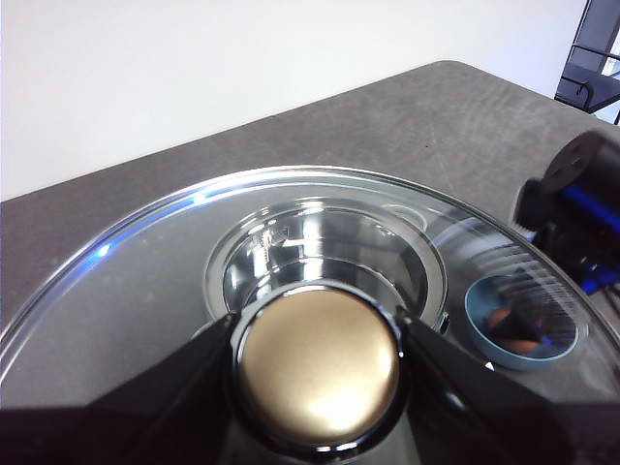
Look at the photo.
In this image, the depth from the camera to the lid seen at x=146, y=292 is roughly 0.21m.
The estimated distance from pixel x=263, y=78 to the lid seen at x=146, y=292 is 0.78m.
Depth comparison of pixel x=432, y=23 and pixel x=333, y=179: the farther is pixel x=432, y=23.
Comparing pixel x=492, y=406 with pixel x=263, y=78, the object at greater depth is pixel x=263, y=78.
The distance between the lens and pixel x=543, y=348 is 0.47m.
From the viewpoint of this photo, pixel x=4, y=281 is 0.62m away.
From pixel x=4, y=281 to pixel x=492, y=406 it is 0.72m.
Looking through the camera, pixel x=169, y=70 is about 0.79m away.
